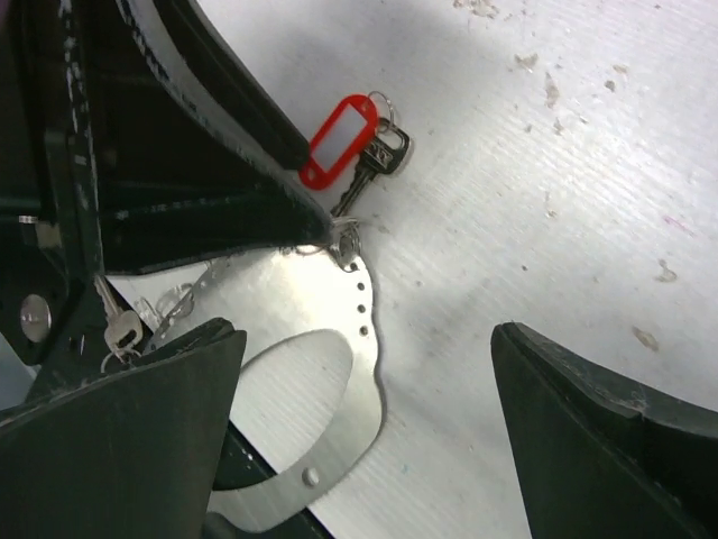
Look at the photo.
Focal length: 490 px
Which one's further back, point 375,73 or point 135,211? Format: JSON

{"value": "point 375,73"}

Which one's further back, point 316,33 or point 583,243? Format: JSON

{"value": "point 316,33"}

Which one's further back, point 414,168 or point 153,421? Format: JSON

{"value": "point 414,168"}

